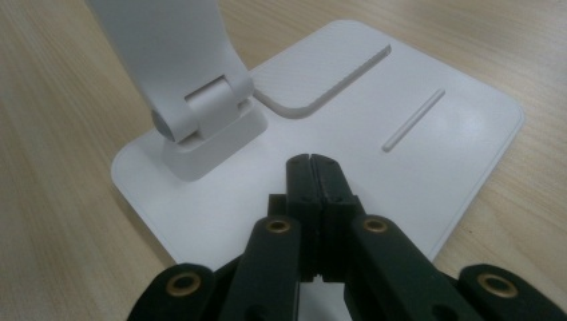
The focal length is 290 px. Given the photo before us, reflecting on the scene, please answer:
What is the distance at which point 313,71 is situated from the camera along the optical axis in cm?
15.2

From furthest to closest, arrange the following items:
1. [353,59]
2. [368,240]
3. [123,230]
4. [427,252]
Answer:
[353,59] → [123,230] → [427,252] → [368,240]

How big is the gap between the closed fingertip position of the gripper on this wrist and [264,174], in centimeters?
1.8

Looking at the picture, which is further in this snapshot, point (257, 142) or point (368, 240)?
point (257, 142)

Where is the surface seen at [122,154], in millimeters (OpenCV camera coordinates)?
(-68, -3, 123)

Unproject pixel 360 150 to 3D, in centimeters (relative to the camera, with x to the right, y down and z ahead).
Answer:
(3.4, -0.4, 12.7)

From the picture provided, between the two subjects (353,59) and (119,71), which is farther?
(119,71)

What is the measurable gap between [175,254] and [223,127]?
0.050 metres

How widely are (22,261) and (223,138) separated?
3.72 inches

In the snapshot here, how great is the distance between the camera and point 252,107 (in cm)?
12.1

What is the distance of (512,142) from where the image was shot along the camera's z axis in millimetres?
149

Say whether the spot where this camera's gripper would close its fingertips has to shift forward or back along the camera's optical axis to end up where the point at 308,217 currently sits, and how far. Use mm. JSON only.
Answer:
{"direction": "back", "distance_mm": 36}

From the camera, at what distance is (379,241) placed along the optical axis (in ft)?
0.206

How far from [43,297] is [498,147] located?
19.5 centimetres

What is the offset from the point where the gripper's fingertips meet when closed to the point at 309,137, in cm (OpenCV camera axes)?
(0.3, -1.7, 1.8)

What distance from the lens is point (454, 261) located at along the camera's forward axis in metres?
0.113

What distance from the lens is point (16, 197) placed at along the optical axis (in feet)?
0.437

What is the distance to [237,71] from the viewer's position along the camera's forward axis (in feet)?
0.360

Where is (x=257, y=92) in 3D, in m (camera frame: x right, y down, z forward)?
(-0.013, -0.034, 0.145)

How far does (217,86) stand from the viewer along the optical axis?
0.106 m

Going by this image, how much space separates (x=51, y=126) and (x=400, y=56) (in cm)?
19.9

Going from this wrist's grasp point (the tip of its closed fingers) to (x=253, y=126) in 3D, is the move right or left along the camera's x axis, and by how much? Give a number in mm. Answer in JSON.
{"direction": "left", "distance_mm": 22}

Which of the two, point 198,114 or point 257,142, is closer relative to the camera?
point 198,114

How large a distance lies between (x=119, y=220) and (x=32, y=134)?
0.082 meters

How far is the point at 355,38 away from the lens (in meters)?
0.170

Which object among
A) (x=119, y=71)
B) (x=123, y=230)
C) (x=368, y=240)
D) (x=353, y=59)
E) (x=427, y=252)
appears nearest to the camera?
(x=368, y=240)

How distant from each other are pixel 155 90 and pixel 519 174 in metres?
0.163
